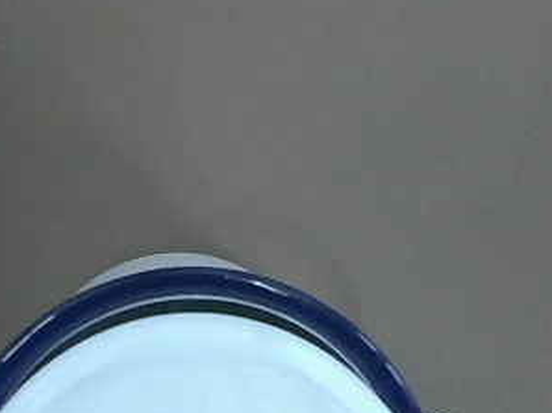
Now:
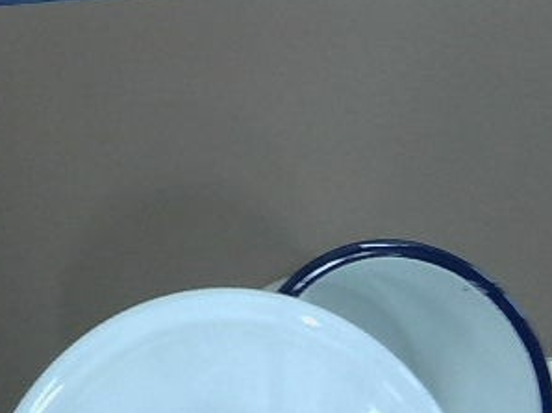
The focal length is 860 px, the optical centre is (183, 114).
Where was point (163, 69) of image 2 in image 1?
out of view
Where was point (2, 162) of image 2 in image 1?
out of view
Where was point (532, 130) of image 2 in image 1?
out of view
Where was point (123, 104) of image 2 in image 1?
out of view
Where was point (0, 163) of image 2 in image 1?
out of view
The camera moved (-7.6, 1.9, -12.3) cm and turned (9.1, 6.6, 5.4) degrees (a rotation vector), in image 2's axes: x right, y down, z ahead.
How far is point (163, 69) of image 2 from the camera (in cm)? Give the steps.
In image 1: out of view, so can't triangulate
Depth by eye ≈ 41.3 cm
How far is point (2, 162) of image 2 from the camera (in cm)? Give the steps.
In image 1: out of view, so can't triangulate
Depth by eye ≈ 39.3 cm
